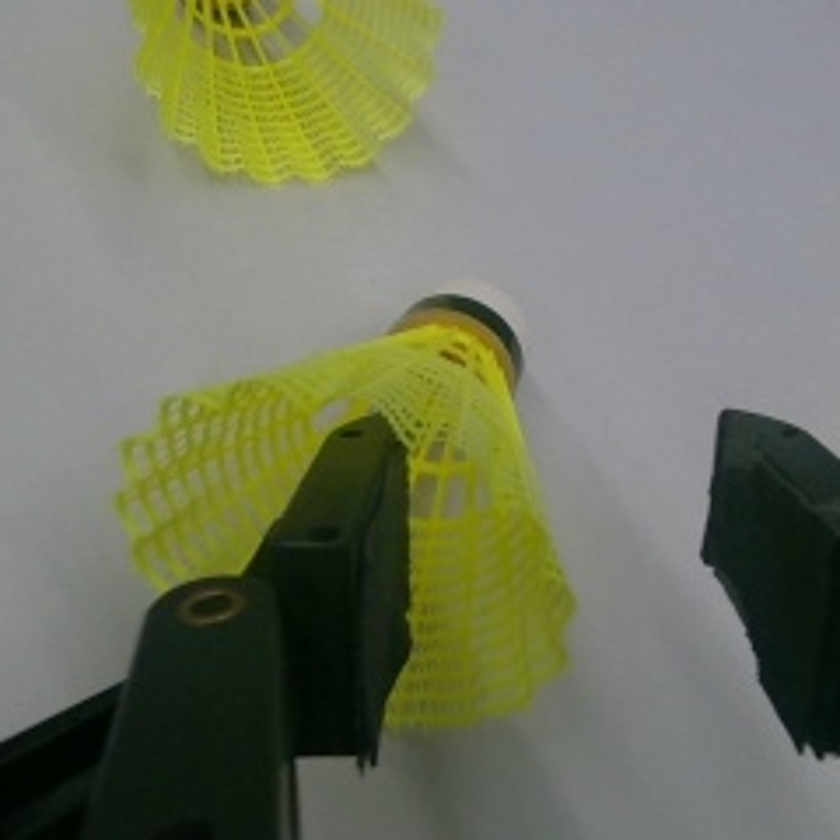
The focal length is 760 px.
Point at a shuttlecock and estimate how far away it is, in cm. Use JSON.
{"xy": [288, 78], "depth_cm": 18.7}
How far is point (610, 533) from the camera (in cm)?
16.0
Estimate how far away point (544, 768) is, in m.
0.132
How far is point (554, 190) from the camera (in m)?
0.208
